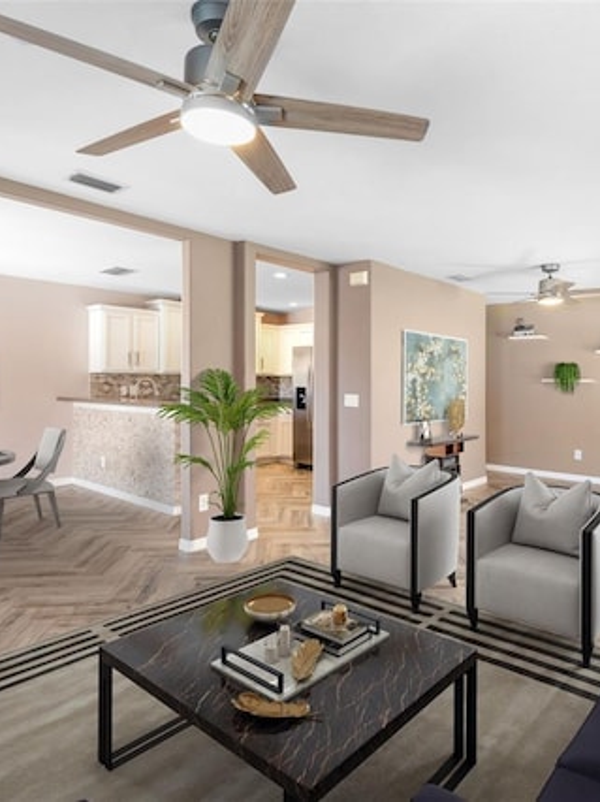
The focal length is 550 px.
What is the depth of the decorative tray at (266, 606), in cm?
224.8
